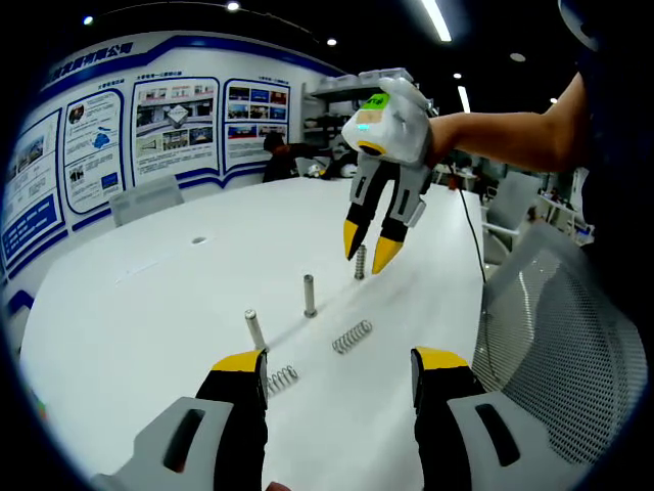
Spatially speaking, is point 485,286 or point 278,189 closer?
point 485,286

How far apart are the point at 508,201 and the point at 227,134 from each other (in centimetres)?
252.8

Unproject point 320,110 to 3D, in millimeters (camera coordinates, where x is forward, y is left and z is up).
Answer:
(2643, 194, 2014)

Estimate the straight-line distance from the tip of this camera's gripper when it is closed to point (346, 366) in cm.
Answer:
10.8

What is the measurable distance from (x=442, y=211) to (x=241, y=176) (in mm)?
2117

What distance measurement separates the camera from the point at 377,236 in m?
0.513

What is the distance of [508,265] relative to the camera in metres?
0.290

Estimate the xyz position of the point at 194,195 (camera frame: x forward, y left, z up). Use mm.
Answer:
(1796, 1392, 555)

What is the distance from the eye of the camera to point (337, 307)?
28.9cm

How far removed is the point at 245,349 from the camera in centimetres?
21.4

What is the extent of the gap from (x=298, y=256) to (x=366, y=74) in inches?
99.38

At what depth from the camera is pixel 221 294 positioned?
298mm

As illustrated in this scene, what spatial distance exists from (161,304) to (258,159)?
2361 millimetres

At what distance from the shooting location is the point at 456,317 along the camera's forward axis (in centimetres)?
26.4

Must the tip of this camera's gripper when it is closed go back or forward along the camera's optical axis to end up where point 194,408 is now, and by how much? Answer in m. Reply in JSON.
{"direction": "back", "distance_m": 0.067}

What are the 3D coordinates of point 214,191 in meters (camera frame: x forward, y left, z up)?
(1.958, 1.251, 0.622)

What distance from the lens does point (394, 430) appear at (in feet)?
0.447

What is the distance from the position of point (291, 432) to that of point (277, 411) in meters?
0.025

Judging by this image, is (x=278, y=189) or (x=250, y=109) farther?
(x=250, y=109)

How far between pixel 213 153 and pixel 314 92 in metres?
1.522

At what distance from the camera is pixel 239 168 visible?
2093 millimetres

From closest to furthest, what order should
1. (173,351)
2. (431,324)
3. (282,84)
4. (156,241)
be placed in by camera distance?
(173,351) → (431,324) → (156,241) → (282,84)

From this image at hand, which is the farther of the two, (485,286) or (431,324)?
(485,286)

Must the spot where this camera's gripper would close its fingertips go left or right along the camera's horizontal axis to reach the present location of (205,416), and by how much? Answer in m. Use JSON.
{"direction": "left", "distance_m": 0.046}

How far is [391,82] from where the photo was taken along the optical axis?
13.4cm

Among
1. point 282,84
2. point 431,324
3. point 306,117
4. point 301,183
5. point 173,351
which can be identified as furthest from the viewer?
point 306,117

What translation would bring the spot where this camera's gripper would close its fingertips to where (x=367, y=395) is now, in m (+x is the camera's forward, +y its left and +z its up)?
(0.057, -0.028, -0.078)
